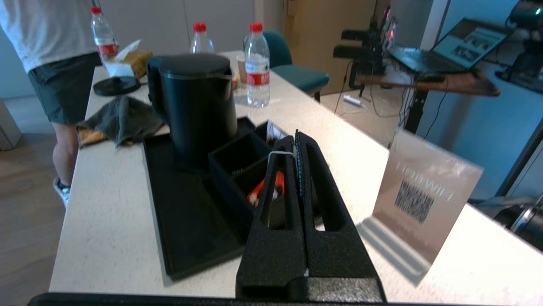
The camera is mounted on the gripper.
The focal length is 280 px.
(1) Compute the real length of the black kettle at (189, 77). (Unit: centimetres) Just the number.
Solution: 21.0
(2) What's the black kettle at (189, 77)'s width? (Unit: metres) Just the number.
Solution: 0.145
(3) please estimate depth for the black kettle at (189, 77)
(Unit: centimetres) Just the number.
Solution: 43.3
